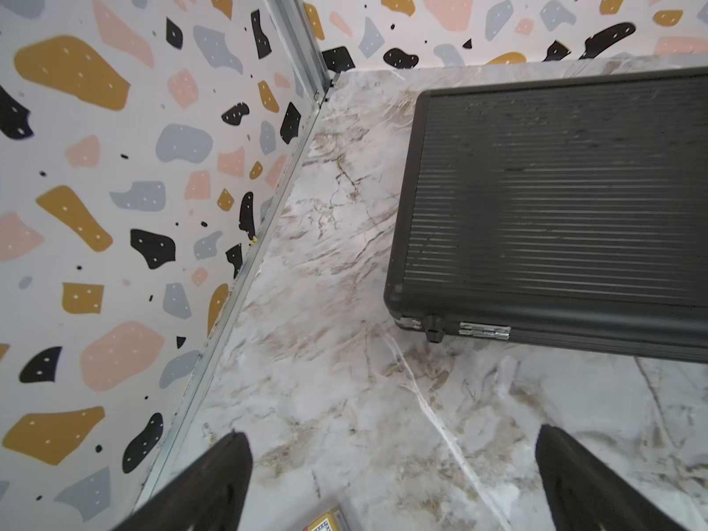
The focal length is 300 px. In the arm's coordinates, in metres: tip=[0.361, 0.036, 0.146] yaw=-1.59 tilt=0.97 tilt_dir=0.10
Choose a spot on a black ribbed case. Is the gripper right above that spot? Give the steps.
Black ribbed case: pixel (617, 207)
Where the gripper would land: (428, 447)
Gap right in the picture ~ 0.136 m
Gap up in the picture ~ 0.128 m
Picture right, in the arm's axes = (cos(yaw), sin(yaw)) = (cos(-1.59), sin(-1.59)) = (-0.019, -1.000)
Picture up, in the arm's axes = (-sin(yaw), cos(yaw)) = (1.000, -0.019)
Move = gap right * picture right + gap up * picture up = 0.136 * (-0.019, -1.000) + 0.128 * (1.000, -0.019) = (0.125, -0.138) m
Target = tip + move = (0.361, 0.036) + (0.125, -0.138) = (0.486, -0.102) m
Length of the move = sqrt(0.125**2 + (-0.138)**2) = 0.186 m
Lined up (within 0.02 m)? 0.186 >= 0.02, so no
